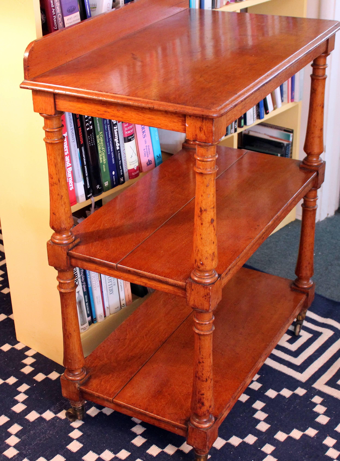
[request] Estimate how far the blue book at (110, 152) lies from the turned column support at (63, 263) in the physical scene. In m, please. Roughly is fine.
[reply] 0.4 m.
[request] Sanity check: how long is the turned column support at (63, 263) really in m? Roughly is fine.
[reply] 0.8 m.
[request] From the camera, how far is the blue book at (110, 152) in m? Roughly is fine.
[reply] 2.4 m.
[request] How far is the green book at (102, 154) away from the white book at (75, 159) in m? Roughly is fine.
[reply] 0.1 m.
